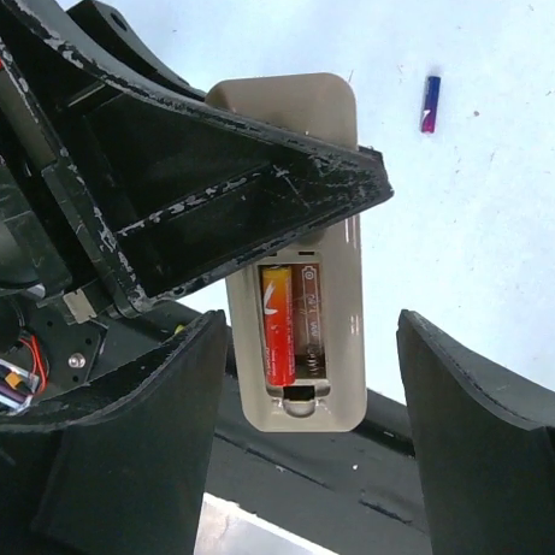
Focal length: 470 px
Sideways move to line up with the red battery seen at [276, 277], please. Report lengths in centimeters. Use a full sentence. The left/right displacement of the red battery seen at [276, 277] relative to the tool tip is 1.2 cm to the left.
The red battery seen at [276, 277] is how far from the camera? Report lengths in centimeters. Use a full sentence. The image puts the red battery seen at [276, 277] at a depth of 16.1 cm.
